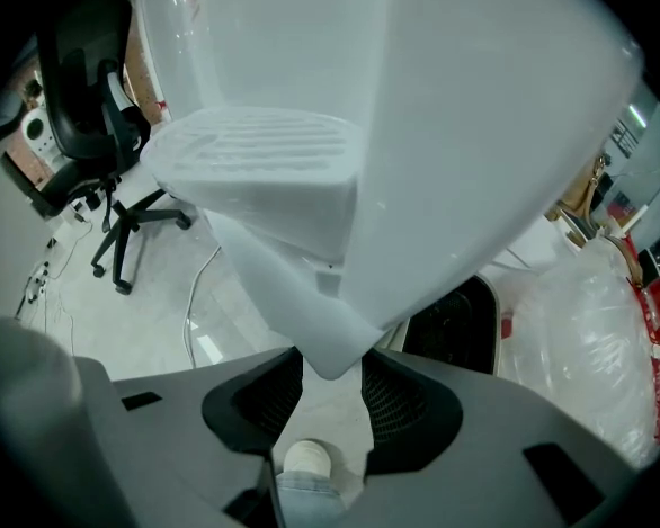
closer to camera: the surface at <193, 259> or the surface at <404, 327>? -> the surface at <404, 327>
Tell me: the surface at <178, 261> or the surface at <194, 212>, which is nearer the camera? -> the surface at <178, 261>
Give the 3D distance separating the surface at <238, 311> and the surface at <193, 259>. -> 306mm
Say which is nearer to the lens: the surface at <238, 311> or the surface at <190, 257>. -> the surface at <238, 311>
